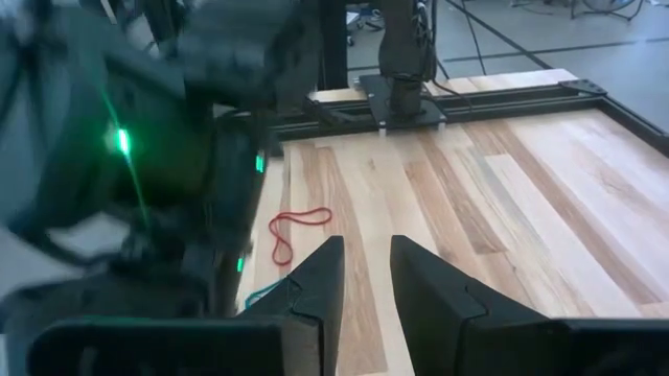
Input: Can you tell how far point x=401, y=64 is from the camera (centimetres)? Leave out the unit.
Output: 53.8
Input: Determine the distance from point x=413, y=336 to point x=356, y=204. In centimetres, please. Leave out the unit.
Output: 39.4
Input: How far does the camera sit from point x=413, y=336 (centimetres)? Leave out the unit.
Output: 8.5
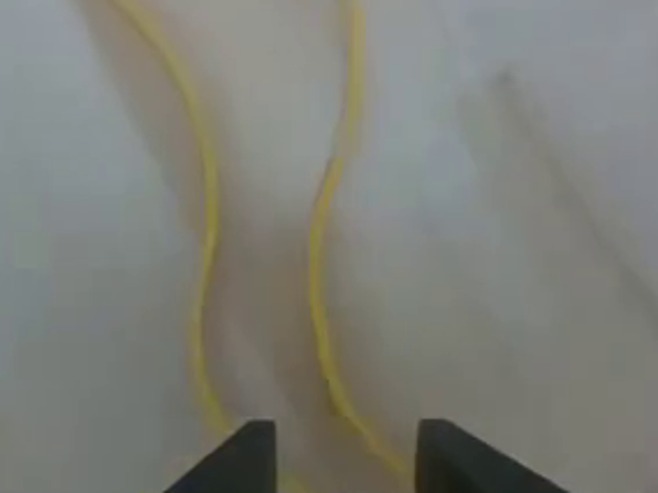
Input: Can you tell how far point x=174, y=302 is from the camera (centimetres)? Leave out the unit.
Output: 11.7
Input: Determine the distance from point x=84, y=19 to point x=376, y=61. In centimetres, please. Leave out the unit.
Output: 4.6
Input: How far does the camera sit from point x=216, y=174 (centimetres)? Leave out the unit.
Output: 11.8
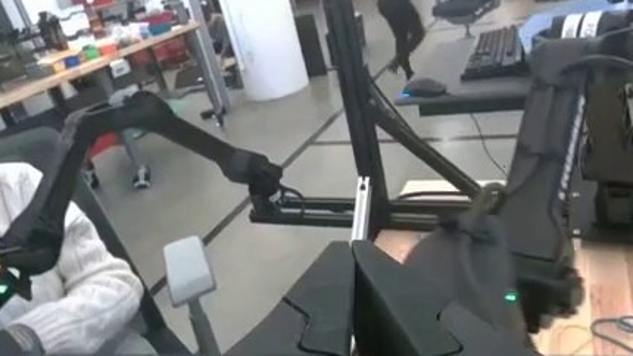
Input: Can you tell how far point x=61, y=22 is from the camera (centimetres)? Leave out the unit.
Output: 389.6
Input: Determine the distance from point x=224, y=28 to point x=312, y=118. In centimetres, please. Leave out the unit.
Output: 153.1
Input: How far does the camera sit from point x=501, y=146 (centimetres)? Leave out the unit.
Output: 271.6
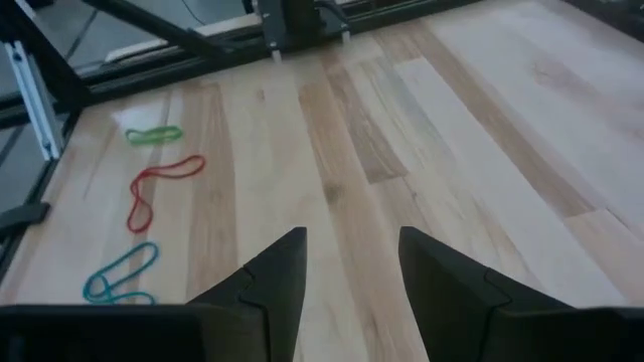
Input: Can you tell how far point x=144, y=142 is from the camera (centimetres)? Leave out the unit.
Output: 41.2
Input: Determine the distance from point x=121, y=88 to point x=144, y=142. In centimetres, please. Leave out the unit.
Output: 14.4
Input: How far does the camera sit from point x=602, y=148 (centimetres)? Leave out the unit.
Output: 29.3
